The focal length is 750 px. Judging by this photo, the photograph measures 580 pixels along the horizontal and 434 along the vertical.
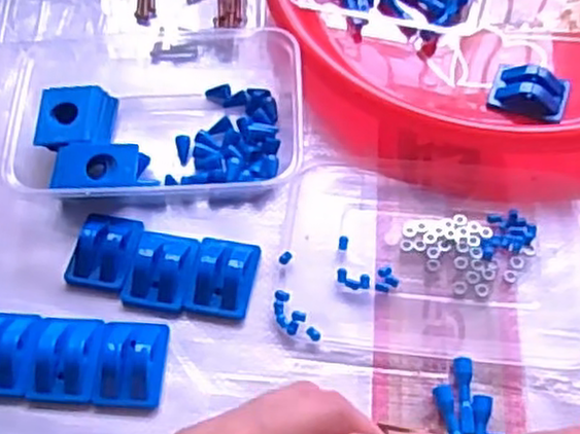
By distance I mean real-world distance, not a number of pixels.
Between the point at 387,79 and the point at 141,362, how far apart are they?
0.746ft

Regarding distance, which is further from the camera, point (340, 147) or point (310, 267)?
point (340, 147)

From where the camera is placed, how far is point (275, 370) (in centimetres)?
38.3

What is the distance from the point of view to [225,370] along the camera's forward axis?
384mm

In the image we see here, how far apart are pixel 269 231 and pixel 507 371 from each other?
147 mm

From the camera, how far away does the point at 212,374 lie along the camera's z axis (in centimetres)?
38.3

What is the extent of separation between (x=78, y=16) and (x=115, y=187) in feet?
0.572

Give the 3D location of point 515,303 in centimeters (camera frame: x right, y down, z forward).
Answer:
(11.8, 4.6, 39.6)

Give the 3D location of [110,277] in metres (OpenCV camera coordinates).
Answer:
(-0.098, 0.033, 0.405)

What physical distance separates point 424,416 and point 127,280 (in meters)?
0.171

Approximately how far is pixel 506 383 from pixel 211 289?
15.8 cm

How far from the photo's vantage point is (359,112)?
0.459 m

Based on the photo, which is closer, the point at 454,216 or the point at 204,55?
the point at 454,216

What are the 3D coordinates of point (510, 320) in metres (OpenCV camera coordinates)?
(0.114, 0.054, 0.391)

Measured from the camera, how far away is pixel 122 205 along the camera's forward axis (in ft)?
1.433

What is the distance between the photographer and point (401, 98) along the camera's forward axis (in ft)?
1.513

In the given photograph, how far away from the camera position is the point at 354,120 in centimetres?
45.7

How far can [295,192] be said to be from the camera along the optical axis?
43.6 centimetres

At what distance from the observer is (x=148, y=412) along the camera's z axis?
0.373 metres

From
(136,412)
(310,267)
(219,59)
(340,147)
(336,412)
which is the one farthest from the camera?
(219,59)

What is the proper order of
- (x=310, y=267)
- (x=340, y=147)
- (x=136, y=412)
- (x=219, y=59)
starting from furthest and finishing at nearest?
(x=219, y=59) → (x=340, y=147) → (x=310, y=267) → (x=136, y=412)

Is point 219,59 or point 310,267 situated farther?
point 219,59

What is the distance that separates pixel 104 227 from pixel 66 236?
1.20 inches
